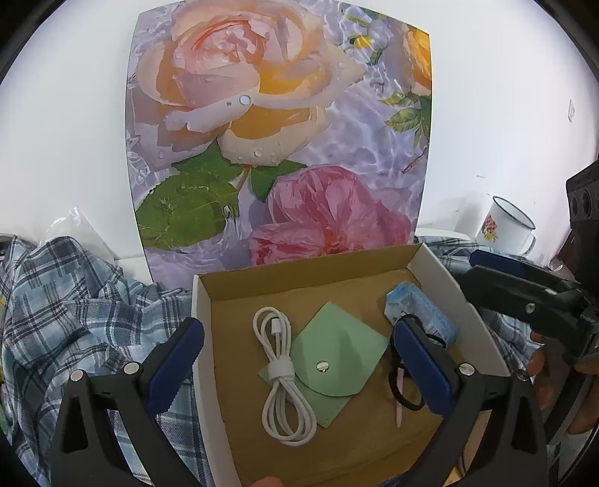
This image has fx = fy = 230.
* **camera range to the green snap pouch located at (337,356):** 17.2 cm.
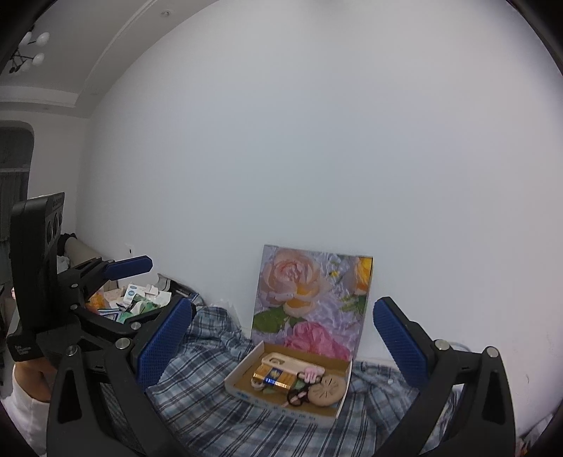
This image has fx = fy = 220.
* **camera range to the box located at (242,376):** 42.9 cm.
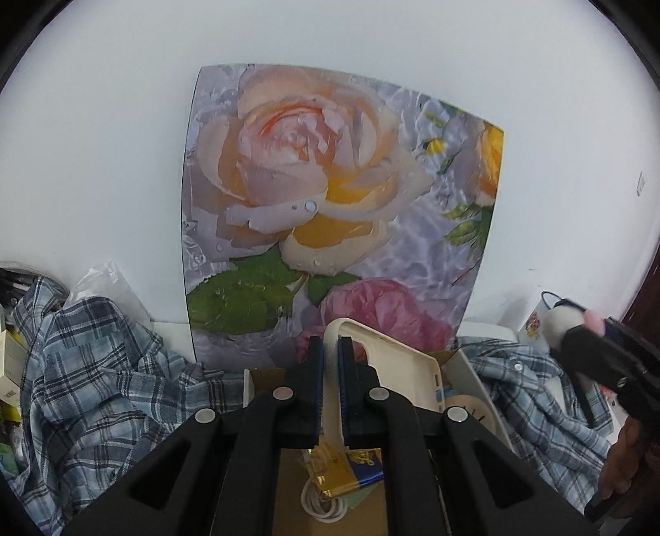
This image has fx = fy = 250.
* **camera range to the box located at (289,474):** 16.7 cm.
